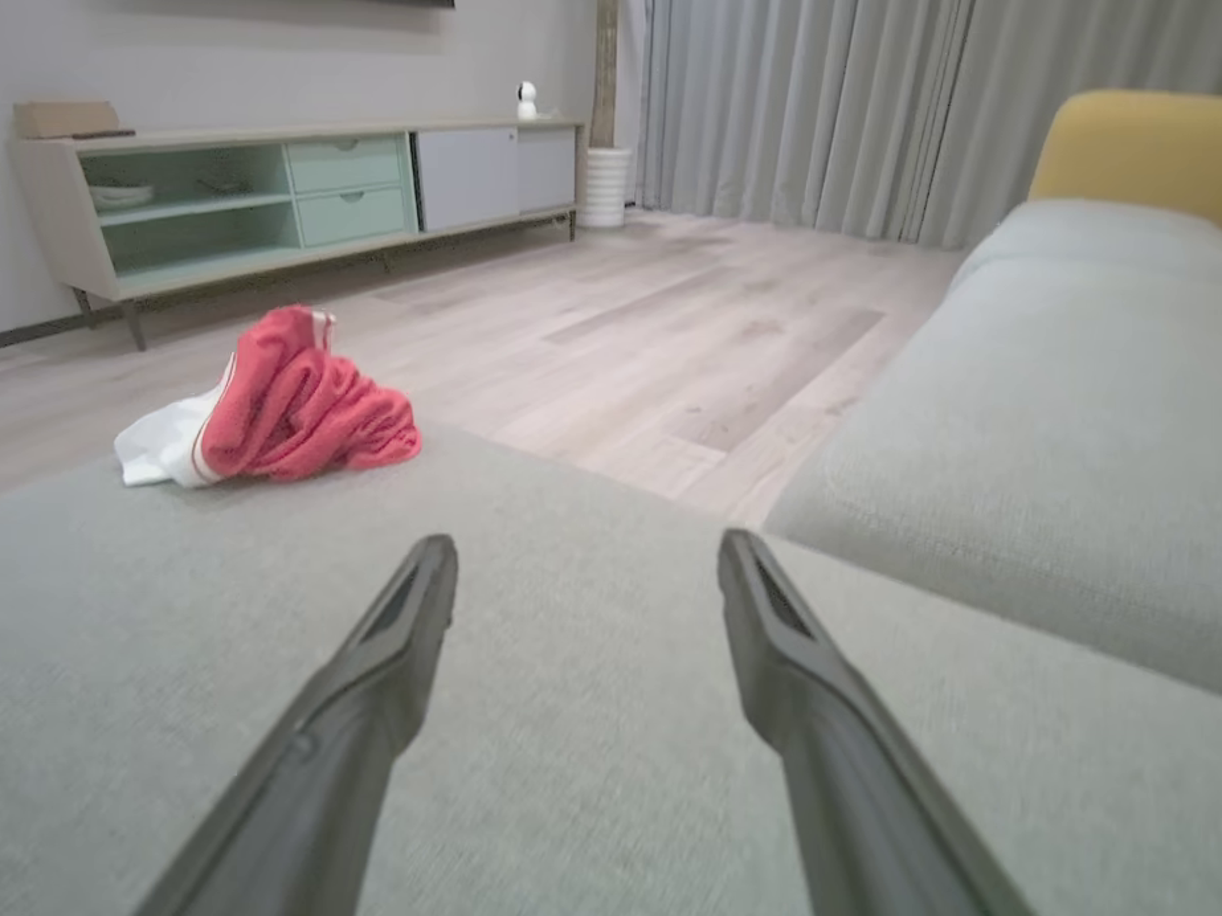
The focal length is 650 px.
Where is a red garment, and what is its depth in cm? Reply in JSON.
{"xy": [307, 418], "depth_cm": 42.0}
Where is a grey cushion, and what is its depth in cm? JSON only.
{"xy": [1120, 465], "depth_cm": 48.6}
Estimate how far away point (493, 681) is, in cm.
27.4
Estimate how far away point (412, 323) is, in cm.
196.8
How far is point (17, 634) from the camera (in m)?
0.305
